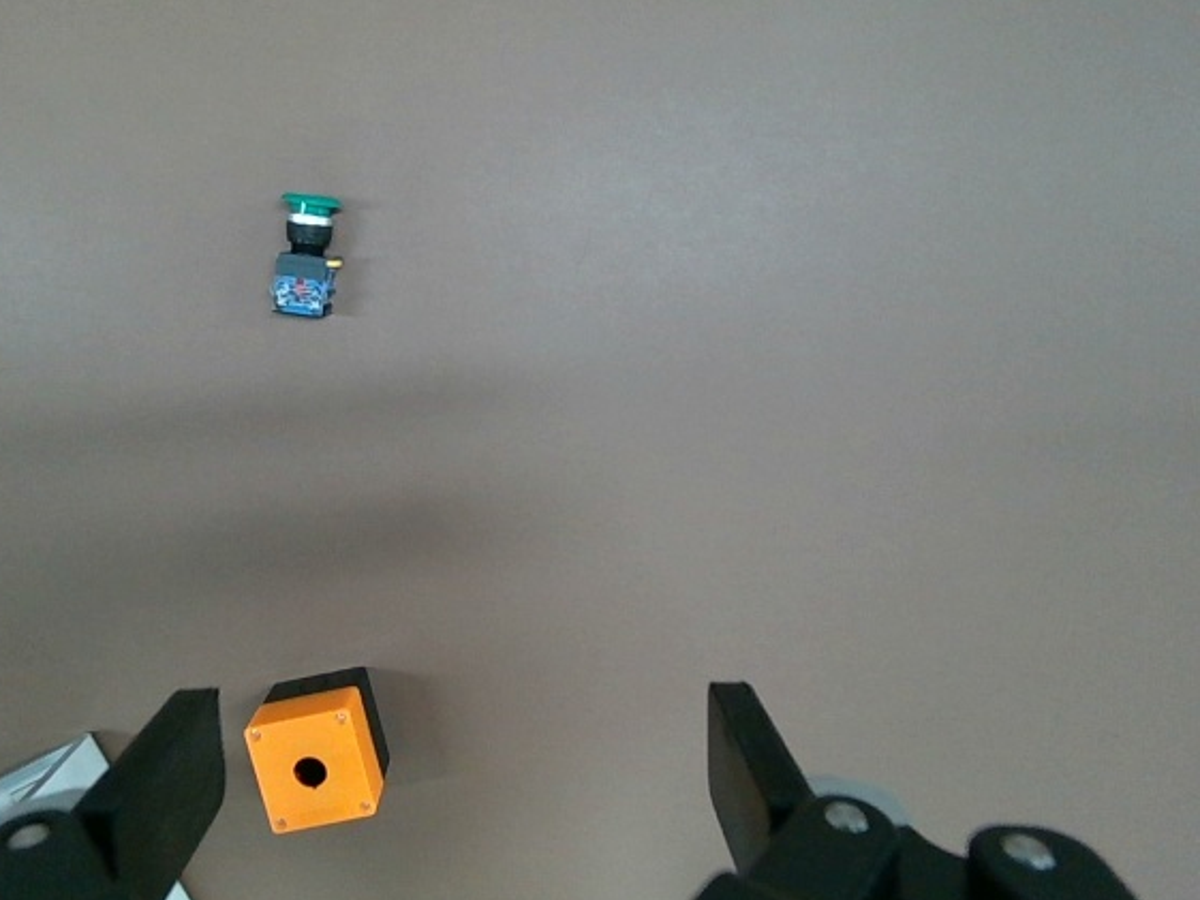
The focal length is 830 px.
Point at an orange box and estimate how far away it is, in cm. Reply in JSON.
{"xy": [317, 749], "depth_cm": 54.6}
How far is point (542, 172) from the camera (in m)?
0.553
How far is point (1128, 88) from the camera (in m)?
0.543
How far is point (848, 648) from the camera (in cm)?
60.2
